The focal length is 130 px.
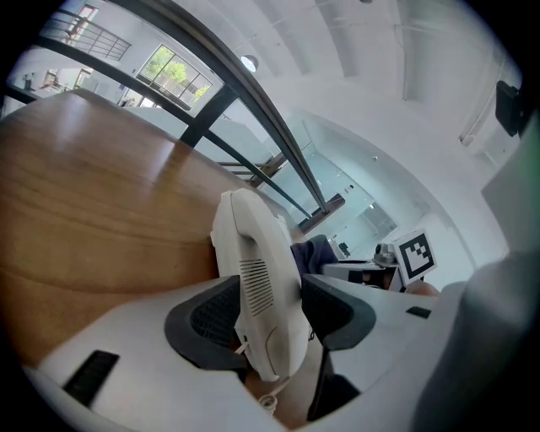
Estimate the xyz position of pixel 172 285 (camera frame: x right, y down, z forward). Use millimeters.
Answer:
(-95, 67, 97)

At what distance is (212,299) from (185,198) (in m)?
0.176

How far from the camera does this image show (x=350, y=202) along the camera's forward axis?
3.713 metres

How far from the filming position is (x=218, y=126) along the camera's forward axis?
153.9 cm

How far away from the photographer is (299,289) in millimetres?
116

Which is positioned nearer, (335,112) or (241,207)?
(241,207)

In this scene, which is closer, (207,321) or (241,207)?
(207,321)

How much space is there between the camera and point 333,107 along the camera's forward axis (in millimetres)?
2102

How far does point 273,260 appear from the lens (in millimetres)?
117

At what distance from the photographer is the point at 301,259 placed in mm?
219

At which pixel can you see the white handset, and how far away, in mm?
(258, 278), 128 mm

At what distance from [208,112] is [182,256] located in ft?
1.458

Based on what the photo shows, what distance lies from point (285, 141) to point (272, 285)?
599 millimetres

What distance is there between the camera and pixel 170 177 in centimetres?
18.4

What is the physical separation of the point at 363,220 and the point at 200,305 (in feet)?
15.573

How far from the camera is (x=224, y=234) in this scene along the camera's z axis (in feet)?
0.453

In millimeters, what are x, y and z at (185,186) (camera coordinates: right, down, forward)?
(-157, -54, 206)

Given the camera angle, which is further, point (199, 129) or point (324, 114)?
point (324, 114)
